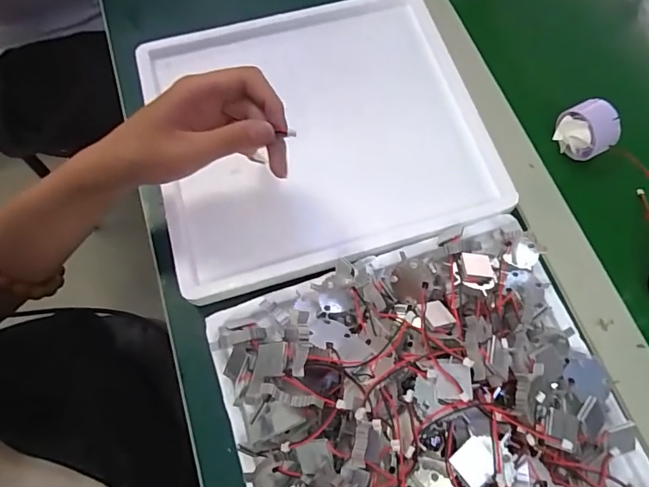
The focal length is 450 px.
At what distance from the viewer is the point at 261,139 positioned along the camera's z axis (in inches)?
11.30

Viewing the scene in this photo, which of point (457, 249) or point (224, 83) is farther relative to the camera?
point (457, 249)

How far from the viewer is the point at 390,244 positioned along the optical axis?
0.352 m

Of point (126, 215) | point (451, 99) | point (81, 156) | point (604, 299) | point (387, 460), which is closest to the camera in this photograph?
point (387, 460)

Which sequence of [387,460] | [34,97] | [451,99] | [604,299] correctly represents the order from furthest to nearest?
1. [34,97]
2. [451,99]
3. [604,299]
4. [387,460]

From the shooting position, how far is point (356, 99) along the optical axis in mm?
430

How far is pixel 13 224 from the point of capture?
13.23 inches

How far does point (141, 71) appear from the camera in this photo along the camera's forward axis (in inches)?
17.15

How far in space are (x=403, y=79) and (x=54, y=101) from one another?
0.526m

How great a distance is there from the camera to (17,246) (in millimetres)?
343

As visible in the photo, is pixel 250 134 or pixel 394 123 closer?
pixel 250 134

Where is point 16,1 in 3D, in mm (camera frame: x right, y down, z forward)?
(-396, -313, 630)

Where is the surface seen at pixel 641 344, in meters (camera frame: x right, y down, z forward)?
(0.244, 0.078, 0.330)

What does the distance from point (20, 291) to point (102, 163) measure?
12.5 centimetres

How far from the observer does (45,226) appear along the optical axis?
0.338 meters

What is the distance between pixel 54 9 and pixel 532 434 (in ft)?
2.452

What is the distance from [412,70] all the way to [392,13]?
0.068 m

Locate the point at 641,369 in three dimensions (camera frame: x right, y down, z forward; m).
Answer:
(0.240, 0.095, 0.323)

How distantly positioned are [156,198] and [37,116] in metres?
0.416

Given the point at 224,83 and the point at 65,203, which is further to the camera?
the point at 65,203

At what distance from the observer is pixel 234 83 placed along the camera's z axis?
0.930 feet

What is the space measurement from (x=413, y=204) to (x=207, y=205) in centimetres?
17.0

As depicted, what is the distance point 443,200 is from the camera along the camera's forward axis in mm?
373
